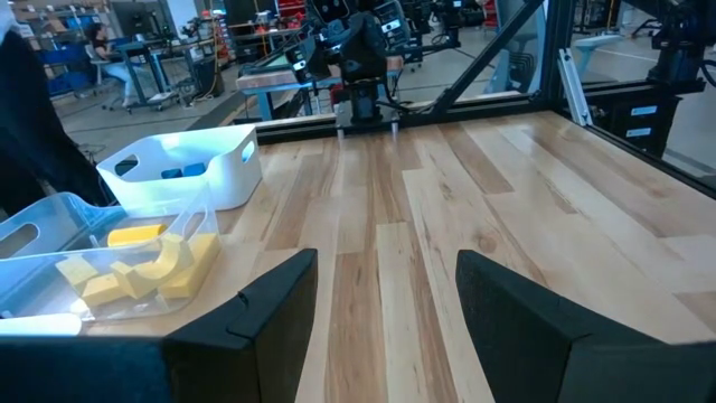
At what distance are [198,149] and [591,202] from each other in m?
0.570

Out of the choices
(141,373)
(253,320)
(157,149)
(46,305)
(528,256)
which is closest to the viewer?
(141,373)

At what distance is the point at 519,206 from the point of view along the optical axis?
0.422m

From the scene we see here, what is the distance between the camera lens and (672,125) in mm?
745

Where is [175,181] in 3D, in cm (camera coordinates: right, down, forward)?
(-24.7, -3.0, 47.9)

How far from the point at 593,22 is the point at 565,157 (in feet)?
14.032

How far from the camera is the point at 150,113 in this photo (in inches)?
167.76

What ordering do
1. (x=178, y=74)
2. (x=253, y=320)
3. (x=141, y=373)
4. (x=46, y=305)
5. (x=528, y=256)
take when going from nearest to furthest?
(x=141, y=373) → (x=253, y=320) → (x=528, y=256) → (x=46, y=305) → (x=178, y=74)

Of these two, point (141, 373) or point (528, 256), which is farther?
point (528, 256)

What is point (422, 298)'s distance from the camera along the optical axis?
1.029 ft

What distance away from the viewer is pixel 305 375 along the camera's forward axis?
260 millimetres

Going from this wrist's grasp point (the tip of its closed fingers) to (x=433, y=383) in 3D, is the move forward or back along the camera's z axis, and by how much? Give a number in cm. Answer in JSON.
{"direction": "forward", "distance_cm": 13.2}

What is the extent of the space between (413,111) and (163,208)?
1.621ft

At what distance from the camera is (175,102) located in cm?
446.8

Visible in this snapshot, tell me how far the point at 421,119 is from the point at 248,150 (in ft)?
1.173

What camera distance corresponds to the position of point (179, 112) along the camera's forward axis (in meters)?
4.192

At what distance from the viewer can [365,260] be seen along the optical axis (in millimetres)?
370

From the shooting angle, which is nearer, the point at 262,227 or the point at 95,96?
the point at 262,227

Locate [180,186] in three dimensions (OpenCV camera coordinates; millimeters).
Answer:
(-241, -25, 483)

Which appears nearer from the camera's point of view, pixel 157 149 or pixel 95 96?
pixel 157 149

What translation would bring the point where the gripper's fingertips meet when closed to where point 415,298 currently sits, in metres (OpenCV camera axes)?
(0.038, 0.062, 0.205)

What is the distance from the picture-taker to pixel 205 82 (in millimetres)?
4450

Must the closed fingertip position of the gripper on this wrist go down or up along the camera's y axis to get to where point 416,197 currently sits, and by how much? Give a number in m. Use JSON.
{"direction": "up", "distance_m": 0.028}

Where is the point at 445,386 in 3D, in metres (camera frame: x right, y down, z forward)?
(0.057, 0.121, 0.239)

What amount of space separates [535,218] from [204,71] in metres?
4.805

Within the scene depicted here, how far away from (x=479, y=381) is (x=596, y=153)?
42.9 cm

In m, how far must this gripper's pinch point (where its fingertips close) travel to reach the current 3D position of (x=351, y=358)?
0.185
